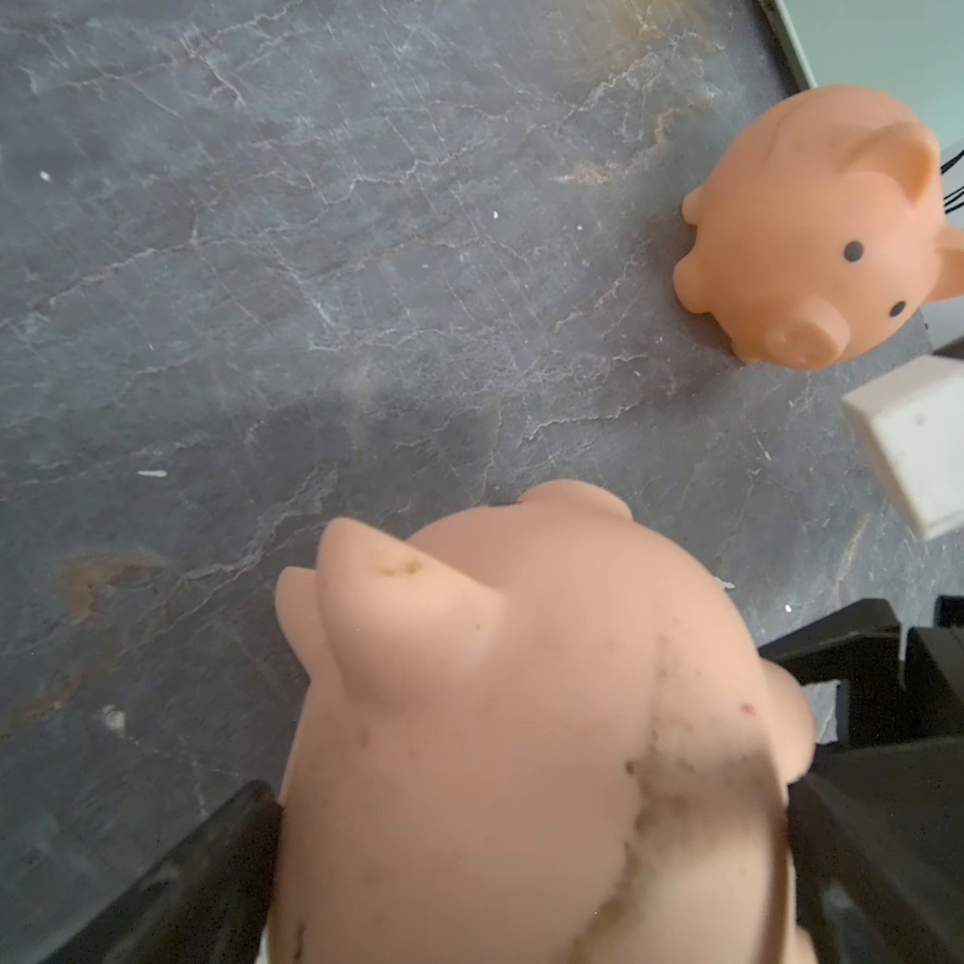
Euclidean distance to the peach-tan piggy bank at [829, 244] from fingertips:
21.7 centimetres
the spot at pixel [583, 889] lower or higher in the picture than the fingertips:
lower
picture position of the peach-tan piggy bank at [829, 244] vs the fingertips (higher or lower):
higher
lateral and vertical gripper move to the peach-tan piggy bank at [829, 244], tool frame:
right by 11.8 centimetres and up by 7.0 centimetres
